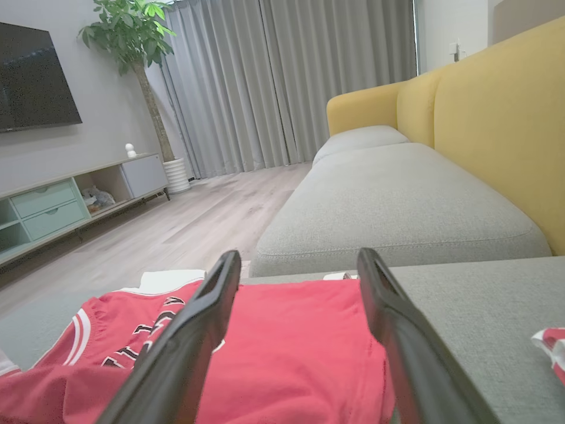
How do the spot at (175, 148) and the spot at (412, 106) compare, which is closer to the camera?
Answer:
The spot at (412, 106)
Find the difference in distance from the camera, the TV cabinet seen at (36, 206) versus the red jersey seen at (295, 347). I need it in feet.
Answer:
5.3 feet
Which is closer: the spot at (69, 121), the spot at (177, 393)?
Answer:
The spot at (177, 393)
Range to the spot at (135, 123) in feet?
Answer:
10.7 feet
From where this photo was taken, how far away is the spot at (279, 400) in feet?
Answer:
0.6 feet
I need to know if the spot at (499, 96) is closer than 5.1 feet to the camera. Write 1 for yes and 0 for no.
Answer:
1
